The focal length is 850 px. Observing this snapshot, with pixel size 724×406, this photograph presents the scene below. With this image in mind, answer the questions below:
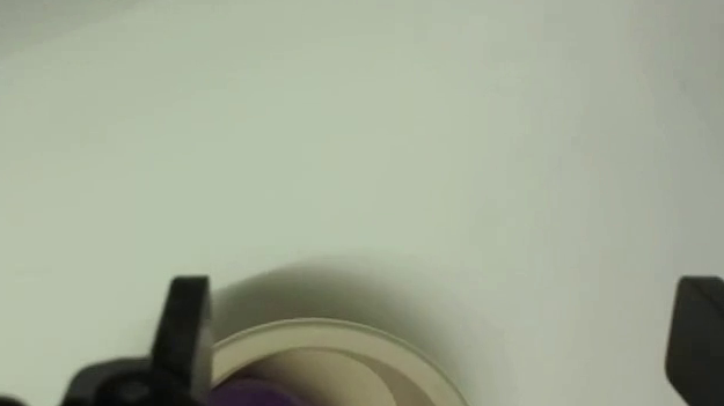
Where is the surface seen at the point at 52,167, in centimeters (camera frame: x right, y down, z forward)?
(-14.3, -1.7, 38.0)

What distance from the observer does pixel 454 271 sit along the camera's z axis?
0.41m

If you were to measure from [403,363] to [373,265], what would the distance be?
0.164 feet

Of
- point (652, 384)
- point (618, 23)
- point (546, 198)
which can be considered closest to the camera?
point (618, 23)

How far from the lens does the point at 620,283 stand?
0.42 meters

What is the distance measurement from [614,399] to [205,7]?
277mm

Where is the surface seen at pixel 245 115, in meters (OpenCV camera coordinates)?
(-0.053, -0.040, 0.378)

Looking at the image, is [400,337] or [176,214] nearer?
[176,214]

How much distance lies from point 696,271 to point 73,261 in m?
0.29

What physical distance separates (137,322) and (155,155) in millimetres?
86

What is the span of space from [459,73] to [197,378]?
0.27 meters

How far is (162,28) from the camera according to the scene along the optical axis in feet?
1.19

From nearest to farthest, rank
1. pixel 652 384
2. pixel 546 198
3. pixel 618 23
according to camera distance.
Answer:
pixel 618 23
pixel 546 198
pixel 652 384

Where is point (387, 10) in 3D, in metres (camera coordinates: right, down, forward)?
(0.010, -0.082, 0.367)

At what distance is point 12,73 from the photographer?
365 mm

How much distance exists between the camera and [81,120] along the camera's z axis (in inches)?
14.72

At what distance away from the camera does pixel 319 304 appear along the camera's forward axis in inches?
16.25

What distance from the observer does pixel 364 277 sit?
409 millimetres

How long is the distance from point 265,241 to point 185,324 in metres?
0.27

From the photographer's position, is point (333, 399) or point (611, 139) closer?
point (611, 139)

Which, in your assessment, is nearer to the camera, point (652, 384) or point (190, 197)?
point (190, 197)

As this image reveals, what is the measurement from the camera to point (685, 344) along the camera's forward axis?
0.16m

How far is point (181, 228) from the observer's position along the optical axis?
39.4 centimetres
